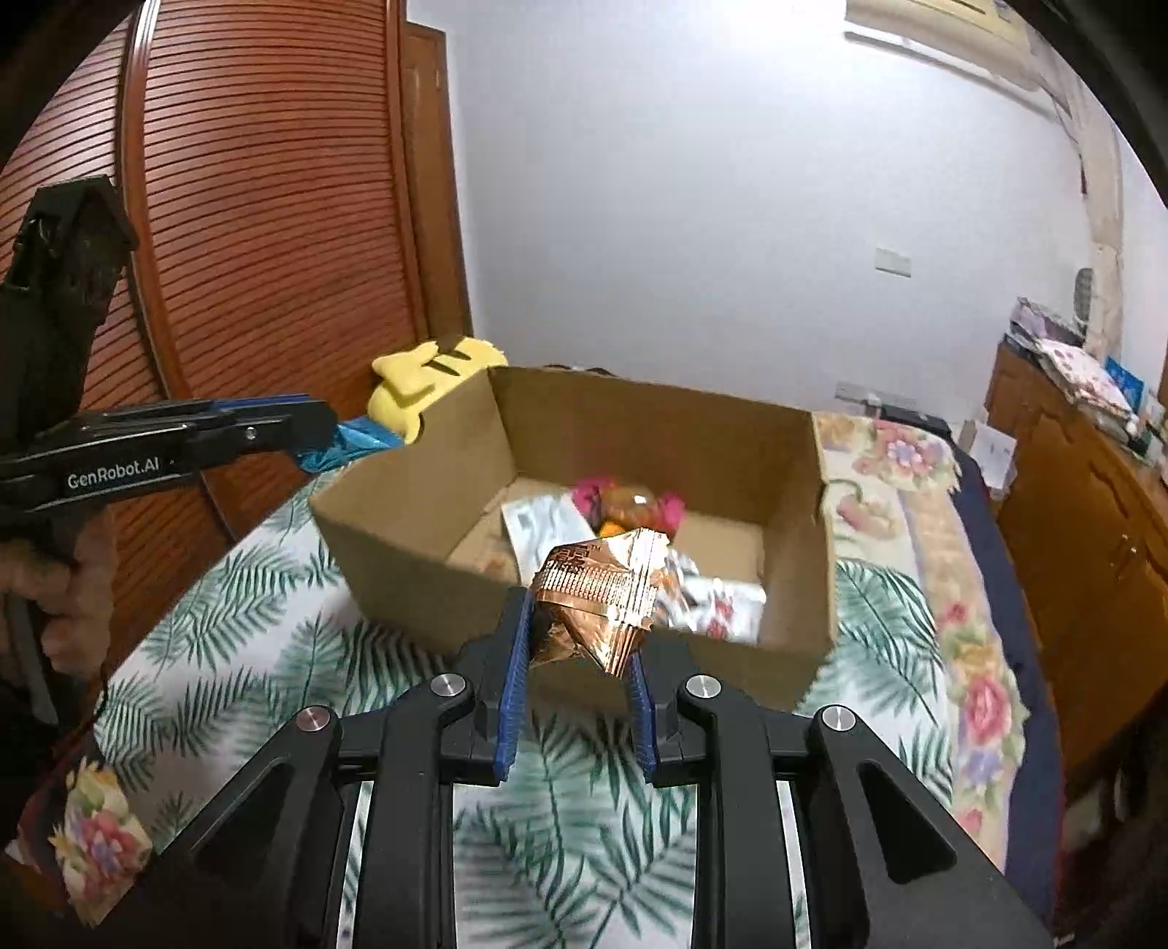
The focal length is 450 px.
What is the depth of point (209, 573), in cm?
36.1
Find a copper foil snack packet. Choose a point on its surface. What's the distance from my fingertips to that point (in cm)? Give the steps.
Where the fingertips would meet: at (576, 608), depth ~ 12.9 cm
Copper foil snack packet: at (593, 591), depth ~ 9.8 cm
Forward = object depth - fingertip depth = 9.8 - 12.9 = -3.1 cm
Right of the fingertips ~ 0.4 cm
Down from the fingertips ~ -1.3 cm
Straight-line distance = sqrt(forward**2 + right**2 + down**2) = sqrt((-3.1)**2 + 0.4**2 + (-1.3)**2) = 3.4 cm
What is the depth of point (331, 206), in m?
0.75
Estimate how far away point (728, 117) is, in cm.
122.7
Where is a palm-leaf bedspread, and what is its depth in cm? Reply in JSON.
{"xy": [569, 855], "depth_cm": 18.6}
